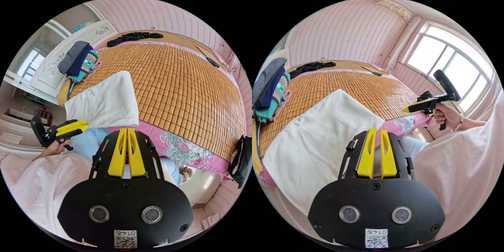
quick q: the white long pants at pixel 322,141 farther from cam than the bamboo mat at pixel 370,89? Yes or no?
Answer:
no
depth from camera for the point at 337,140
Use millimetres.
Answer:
265
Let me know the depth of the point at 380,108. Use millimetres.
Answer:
503
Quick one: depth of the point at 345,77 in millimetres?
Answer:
622
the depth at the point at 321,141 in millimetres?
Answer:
230
